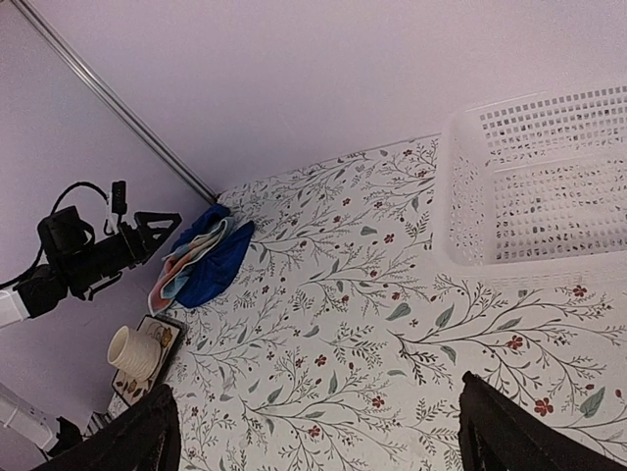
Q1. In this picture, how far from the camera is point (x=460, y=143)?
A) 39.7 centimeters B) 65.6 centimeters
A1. A

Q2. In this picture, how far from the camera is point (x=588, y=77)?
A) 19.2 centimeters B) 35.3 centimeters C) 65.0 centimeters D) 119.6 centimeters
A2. B

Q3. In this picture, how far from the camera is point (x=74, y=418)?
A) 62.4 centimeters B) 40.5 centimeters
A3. A

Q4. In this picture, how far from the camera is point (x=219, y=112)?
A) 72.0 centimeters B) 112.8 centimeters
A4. A

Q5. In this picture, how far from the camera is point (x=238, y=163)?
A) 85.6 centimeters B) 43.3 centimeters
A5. A

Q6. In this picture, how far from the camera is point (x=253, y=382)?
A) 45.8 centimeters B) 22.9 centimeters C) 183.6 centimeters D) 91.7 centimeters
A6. A

